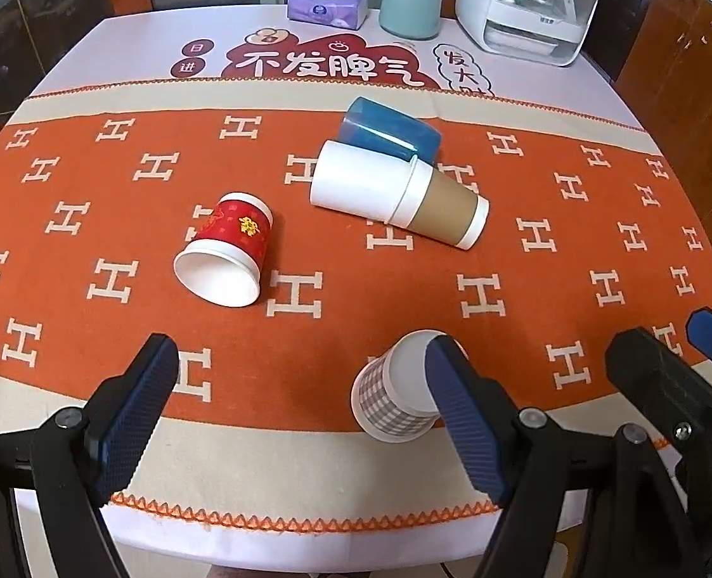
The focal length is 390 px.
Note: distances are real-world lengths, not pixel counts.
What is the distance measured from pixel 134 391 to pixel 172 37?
733 mm

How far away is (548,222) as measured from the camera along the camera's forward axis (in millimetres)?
435

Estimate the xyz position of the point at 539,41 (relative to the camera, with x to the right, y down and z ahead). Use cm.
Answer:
(39.3, -47.2, 60.6)

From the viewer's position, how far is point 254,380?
30.8 cm

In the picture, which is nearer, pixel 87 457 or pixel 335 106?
pixel 87 457

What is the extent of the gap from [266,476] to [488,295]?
26.2 centimetres

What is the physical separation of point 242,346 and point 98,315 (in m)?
0.144

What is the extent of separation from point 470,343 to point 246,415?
206mm

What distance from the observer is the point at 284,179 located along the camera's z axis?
41.2 centimetres

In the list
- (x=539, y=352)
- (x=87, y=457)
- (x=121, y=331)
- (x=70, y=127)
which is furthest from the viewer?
(x=70, y=127)

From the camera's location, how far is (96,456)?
0.066 m

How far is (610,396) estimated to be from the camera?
1.109ft

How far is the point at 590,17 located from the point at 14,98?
1680 millimetres

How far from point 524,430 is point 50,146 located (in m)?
0.599

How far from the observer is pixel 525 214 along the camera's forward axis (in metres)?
0.435

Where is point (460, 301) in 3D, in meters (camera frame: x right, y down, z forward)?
(0.101, 0.014, 0.369)

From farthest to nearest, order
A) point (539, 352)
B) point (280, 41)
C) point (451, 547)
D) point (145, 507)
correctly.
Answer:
point (280, 41), point (539, 352), point (451, 547), point (145, 507)

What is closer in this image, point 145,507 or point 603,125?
point 145,507

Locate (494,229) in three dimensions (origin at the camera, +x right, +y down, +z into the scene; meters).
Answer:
(0.158, -0.063, 0.417)

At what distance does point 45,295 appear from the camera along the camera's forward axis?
303 millimetres

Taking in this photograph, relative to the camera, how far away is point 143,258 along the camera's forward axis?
34.2 cm

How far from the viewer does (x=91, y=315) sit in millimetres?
305

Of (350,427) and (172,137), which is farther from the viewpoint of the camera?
(172,137)
